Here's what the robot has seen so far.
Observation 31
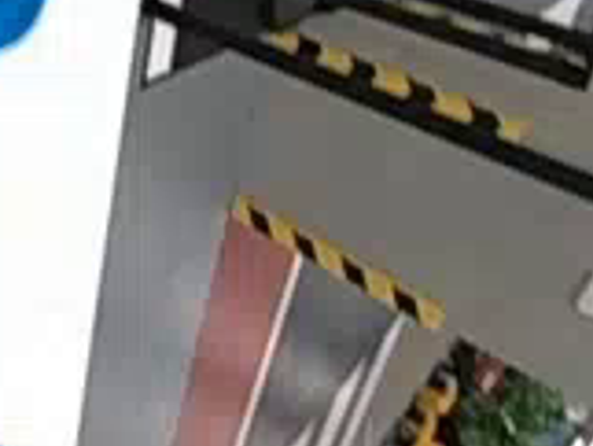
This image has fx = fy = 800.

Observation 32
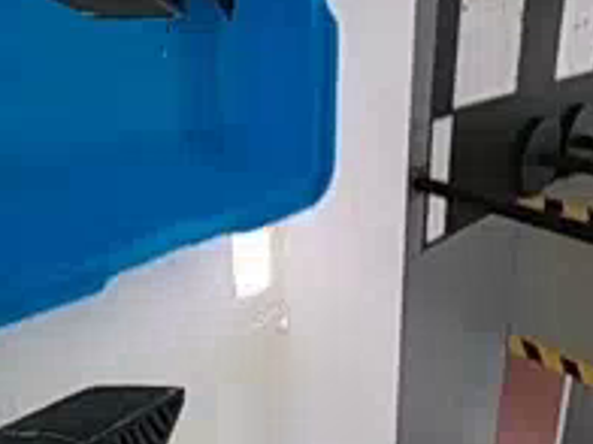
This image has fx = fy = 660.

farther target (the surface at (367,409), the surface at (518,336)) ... the surface at (518,336)
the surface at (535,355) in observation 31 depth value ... 262 centimetres
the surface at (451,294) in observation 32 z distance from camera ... 237 centimetres
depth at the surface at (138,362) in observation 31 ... 290 centimetres
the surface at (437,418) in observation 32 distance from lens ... 255 centimetres
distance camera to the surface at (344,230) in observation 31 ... 276 centimetres
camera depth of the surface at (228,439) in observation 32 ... 56 centimetres
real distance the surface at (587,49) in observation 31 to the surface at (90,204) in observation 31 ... 212 centimetres
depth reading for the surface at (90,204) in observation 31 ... 62 centimetres
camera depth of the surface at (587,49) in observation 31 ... 245 centimetres
